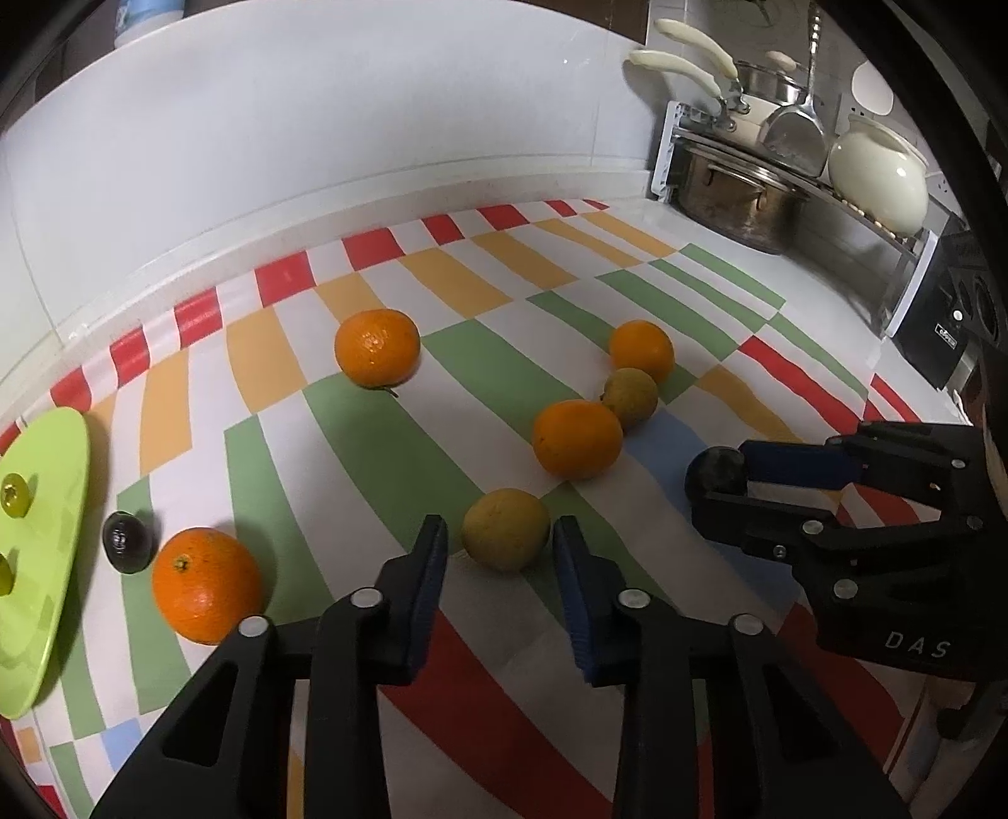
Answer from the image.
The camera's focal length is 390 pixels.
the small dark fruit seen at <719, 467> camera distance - 13.3 centimetres
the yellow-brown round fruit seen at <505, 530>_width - 2.6 centimetres
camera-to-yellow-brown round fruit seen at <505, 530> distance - 11.7 centimetres
